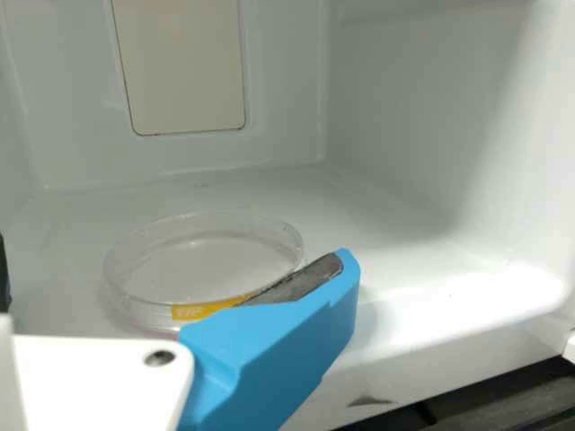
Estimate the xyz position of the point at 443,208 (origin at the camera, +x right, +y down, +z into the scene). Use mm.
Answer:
(100, -4, 260)

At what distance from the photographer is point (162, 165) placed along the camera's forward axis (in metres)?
0.386

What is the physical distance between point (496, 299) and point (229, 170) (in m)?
0.272

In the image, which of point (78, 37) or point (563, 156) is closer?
point (563, 156)

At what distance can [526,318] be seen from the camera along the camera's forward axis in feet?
0.583

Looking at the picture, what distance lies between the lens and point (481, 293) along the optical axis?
19.0cm

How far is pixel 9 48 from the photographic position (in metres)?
0.325

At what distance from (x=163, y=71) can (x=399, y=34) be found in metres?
0.199

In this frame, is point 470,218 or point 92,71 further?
point 92,71

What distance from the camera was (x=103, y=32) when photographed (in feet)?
1.103

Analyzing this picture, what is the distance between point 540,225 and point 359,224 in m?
0.105

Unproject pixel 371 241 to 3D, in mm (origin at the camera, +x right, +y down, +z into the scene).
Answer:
(52, 16, 248)

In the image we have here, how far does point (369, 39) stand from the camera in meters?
0.320

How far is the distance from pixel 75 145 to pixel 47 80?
0.057 metres

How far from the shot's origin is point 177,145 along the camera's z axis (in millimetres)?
381

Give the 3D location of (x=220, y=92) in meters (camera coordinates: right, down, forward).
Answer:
(-0.061, -0.112, 0.369)

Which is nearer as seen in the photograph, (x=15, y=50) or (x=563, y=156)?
(x=563, y=156)

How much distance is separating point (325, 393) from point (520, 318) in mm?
92

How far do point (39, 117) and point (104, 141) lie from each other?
0.054 metres

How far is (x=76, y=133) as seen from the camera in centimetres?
36.0

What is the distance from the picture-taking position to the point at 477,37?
220 millimetres
